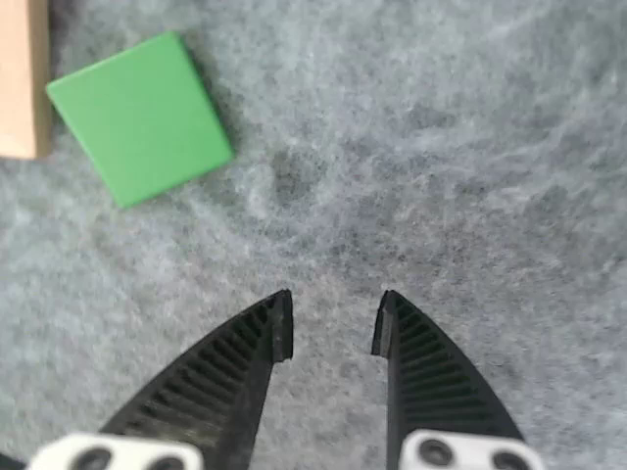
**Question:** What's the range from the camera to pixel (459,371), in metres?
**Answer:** The camera is 0.096 m from pixel (459,371).

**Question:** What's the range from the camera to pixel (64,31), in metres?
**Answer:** The camera is 0.116 m from pixel (64,31).

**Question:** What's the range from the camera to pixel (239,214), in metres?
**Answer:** The camera is 0.136 m from pixel (239,214).

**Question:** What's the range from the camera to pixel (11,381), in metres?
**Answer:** The camera is 0.156 m from pixel (11,381).

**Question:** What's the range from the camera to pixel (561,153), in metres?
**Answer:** The camera is 0.132 m from pixel (561,153).

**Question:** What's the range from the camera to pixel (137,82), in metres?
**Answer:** The camera is 0.113 m from pixel (137,82).

